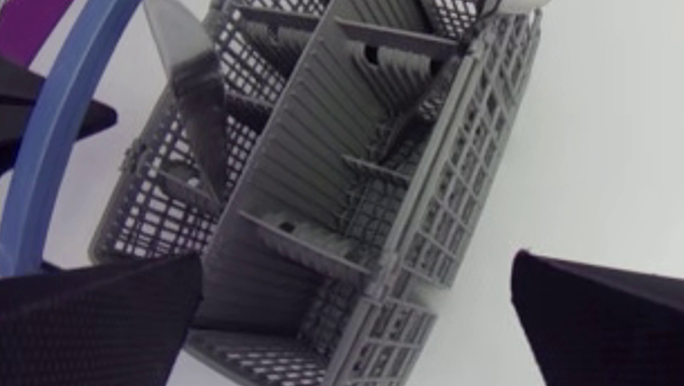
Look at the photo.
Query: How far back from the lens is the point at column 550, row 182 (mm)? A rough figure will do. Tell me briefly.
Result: Close to 278 mm.
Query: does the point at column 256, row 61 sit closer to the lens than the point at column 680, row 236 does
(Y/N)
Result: N
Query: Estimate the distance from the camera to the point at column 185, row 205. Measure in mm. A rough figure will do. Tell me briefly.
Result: Around 277 mm.
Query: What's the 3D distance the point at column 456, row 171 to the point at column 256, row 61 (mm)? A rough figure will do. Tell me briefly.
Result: Roughly 147 mm in a straight line.
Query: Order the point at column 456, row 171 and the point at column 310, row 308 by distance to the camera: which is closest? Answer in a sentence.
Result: The point at column 456, row 171 is closer.
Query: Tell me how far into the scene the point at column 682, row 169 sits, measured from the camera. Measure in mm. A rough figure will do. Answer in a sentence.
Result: That's 245 mm.
